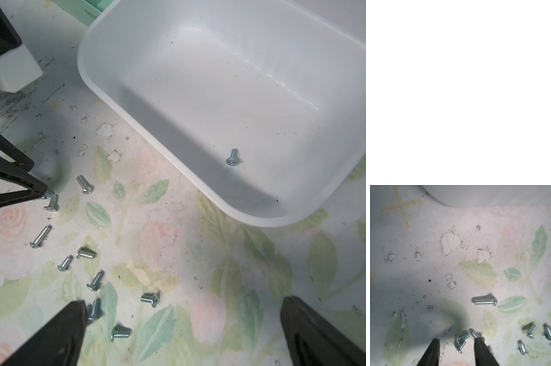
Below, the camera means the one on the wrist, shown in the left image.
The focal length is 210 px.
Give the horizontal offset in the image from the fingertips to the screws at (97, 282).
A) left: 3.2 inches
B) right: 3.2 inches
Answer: A) left: 3.2 inches
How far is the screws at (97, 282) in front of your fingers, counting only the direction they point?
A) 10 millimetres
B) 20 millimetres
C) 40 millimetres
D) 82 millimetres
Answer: D) 82 millimetres
